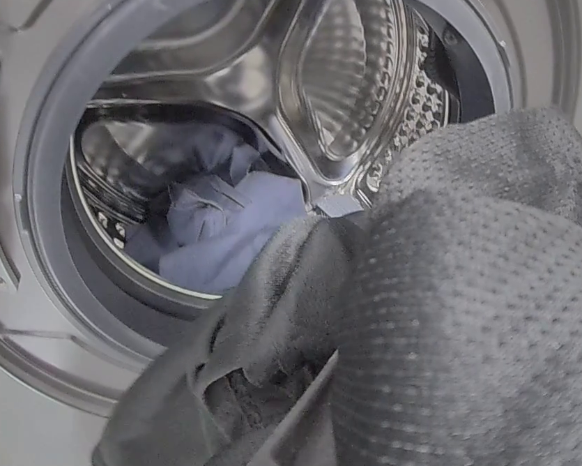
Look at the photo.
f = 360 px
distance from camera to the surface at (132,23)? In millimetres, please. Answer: From where the picture was taken, the surface at (132,23) is about 126 mm away.
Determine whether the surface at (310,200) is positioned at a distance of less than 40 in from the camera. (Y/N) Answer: Y
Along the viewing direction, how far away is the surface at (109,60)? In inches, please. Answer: Looking through the camera, the surface at (109,60) is about 5.2 in away.
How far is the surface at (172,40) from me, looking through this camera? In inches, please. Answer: The camera is separated from the surface at (172,40) by 15.0 in.
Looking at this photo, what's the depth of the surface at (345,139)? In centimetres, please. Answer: From the lens, the surface at (345,139) is about 55.6 cm away.
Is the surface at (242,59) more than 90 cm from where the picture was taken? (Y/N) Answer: N
